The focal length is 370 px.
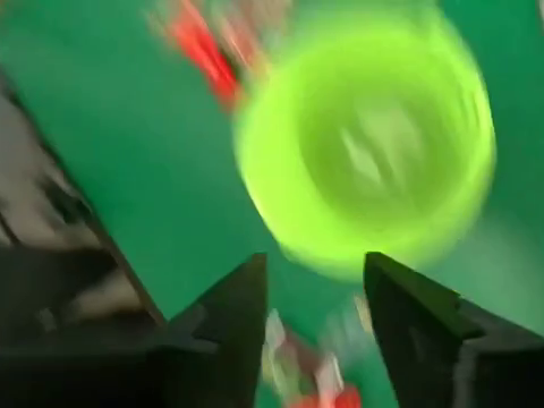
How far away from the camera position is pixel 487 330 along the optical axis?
0.198 feet

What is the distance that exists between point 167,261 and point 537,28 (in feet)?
1.350

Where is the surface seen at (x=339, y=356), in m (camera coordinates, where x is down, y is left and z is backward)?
(0.147, -0.065, -0.351)

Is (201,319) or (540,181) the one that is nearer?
(201,319)

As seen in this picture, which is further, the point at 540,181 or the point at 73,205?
the point at 73,205

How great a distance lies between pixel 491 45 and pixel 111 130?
1.330ft

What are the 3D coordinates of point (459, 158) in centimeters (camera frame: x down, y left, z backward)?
(-2.6, -10.6, -20.3)

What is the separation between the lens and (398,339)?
0.081m

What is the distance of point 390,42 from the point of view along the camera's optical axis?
0.699 feet

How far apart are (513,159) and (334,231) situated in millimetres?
155

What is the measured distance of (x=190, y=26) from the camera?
1.256ft

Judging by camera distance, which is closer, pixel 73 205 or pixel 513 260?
pixel 513 260

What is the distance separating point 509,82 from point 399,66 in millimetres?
110

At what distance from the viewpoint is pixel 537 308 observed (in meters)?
0.270

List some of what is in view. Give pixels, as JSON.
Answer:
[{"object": "lime green bucket", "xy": [366, 149]}]

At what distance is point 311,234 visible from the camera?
238 mm

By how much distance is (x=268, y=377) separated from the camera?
0.391 m

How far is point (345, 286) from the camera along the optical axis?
342mm
